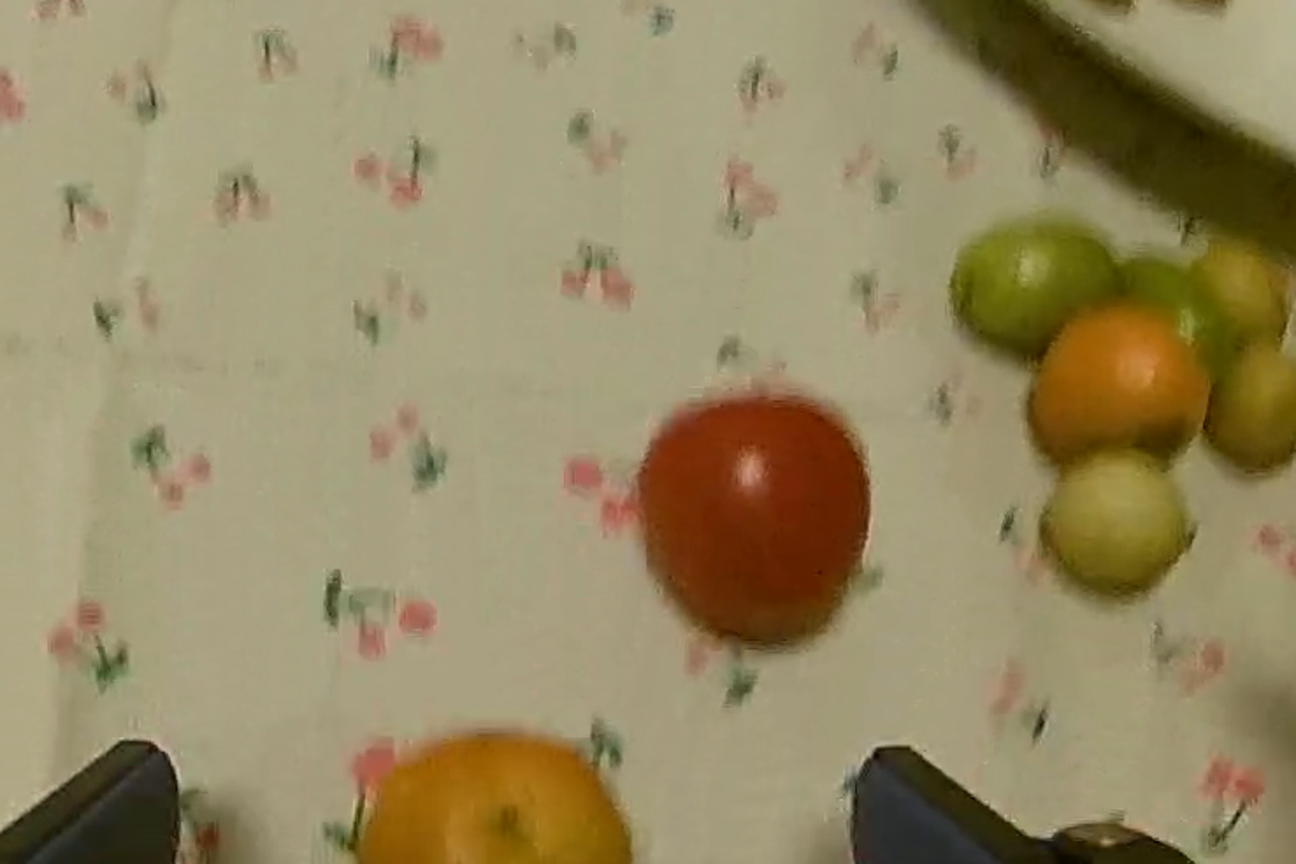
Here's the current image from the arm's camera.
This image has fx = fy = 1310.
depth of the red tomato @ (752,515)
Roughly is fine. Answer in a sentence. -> The depth of the red tomato @ (752,515) is 20 cm.
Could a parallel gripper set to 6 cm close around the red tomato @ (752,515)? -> Yes
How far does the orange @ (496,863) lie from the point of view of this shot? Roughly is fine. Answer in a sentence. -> Relative to the camera, the orange @ (496,863) sits at a depth of 15 cm.
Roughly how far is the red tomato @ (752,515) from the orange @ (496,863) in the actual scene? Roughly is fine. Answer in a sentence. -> The red tomato @ (752,515) and the orange @ (496,863) are 7 cm apart.
